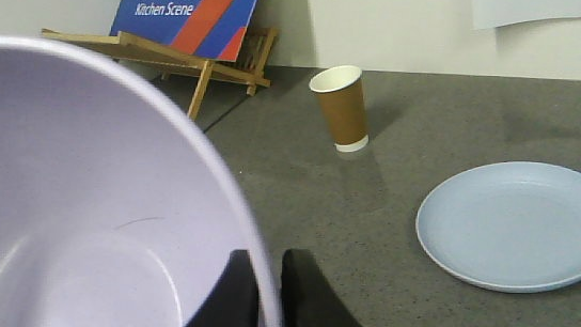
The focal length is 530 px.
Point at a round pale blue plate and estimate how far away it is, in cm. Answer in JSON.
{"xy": [519, 227], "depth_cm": 66.1}
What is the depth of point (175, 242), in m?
0.160
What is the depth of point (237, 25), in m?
1.096
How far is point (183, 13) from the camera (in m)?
1.250
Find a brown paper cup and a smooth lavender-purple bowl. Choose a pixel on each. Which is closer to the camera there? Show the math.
Brown paper cup: at (343, 109), depth ≈ 89.0 cm
Smooth lavender-purple bowl: at (72, 238), depth ≈ 16.3 cm
Depths: 16.3 < 89.0
Closer to the camera: smooth lavender-purple bowl
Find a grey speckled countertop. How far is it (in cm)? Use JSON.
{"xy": [359, 227], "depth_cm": 76.2}
